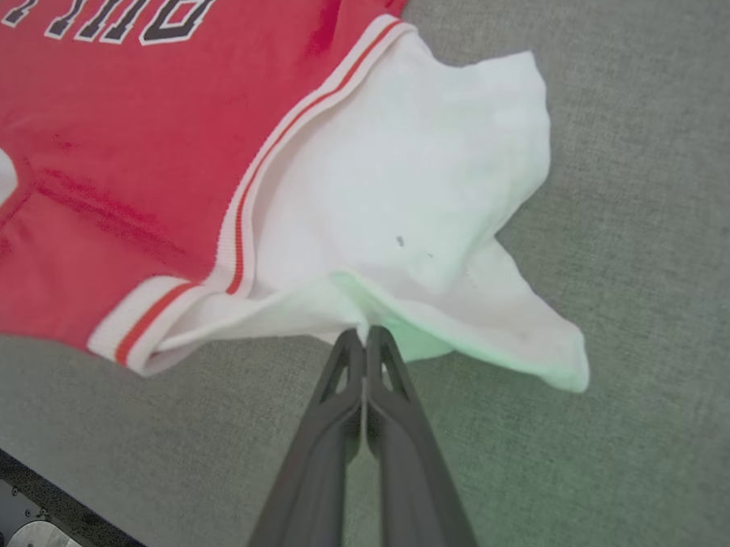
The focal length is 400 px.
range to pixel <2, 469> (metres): 0.19
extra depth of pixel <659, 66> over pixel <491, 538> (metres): 0.02
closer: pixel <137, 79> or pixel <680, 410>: pixel <680, 410>
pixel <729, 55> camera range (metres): 0.17
